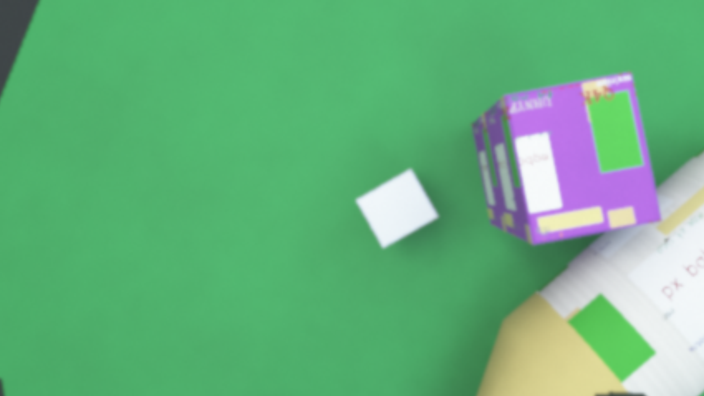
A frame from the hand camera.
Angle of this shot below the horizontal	86 degrees
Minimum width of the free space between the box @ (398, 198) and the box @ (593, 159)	25 millimetres
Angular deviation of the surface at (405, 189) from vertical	90 degrees
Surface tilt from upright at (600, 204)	90 degrees
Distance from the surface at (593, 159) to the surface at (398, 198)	75 millimetres
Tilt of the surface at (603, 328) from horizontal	29 degrees
